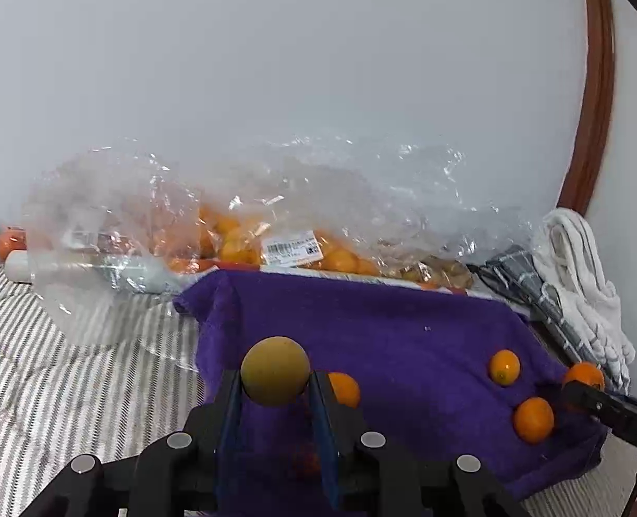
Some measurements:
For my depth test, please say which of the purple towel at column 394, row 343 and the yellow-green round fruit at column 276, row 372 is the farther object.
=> The purple towel is the farther one.
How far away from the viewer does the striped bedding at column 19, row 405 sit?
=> Roughly 115 millimeters.
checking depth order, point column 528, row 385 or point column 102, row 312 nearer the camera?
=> Point column 102, row 312 is closer.
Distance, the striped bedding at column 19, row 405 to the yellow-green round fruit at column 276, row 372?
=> ~174 millimeters
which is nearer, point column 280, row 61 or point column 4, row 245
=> Point column 4, row 245 is nearer the lens.
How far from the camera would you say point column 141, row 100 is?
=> Roughly 287 millimeters.
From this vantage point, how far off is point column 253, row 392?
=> Looks like 105 millimeters.
